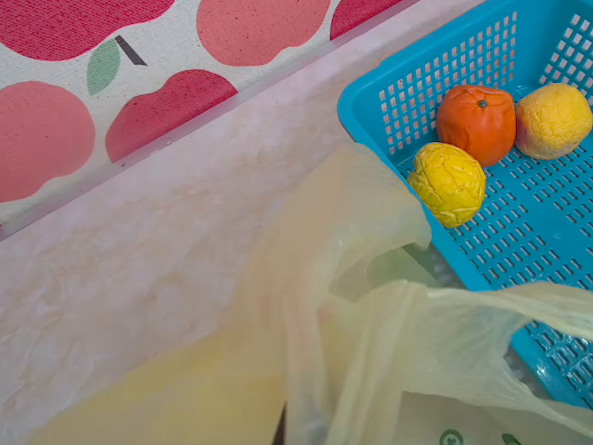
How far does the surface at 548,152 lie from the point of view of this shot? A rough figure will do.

36 cm

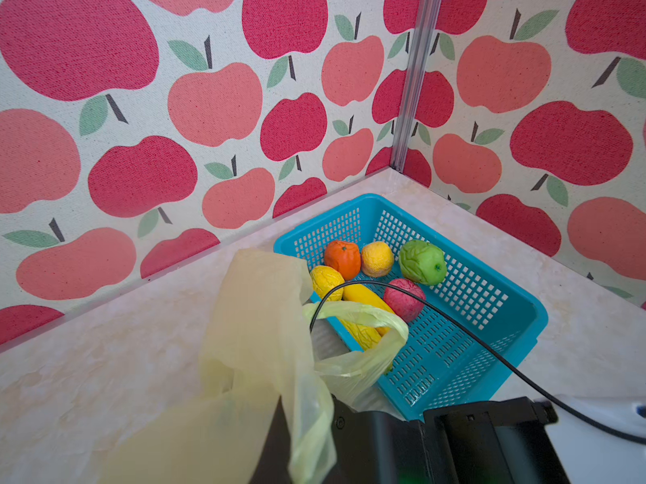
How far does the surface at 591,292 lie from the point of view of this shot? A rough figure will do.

56 cm

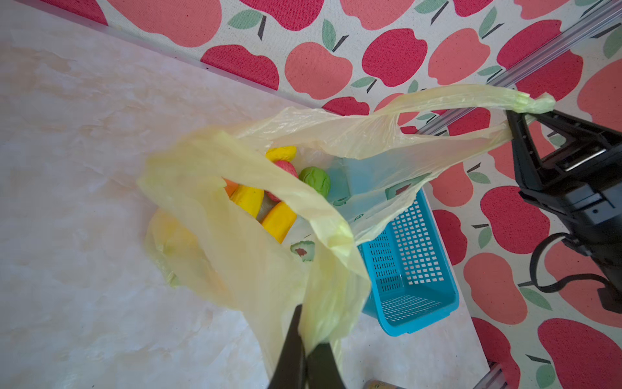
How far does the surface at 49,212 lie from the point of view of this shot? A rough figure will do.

25 cm

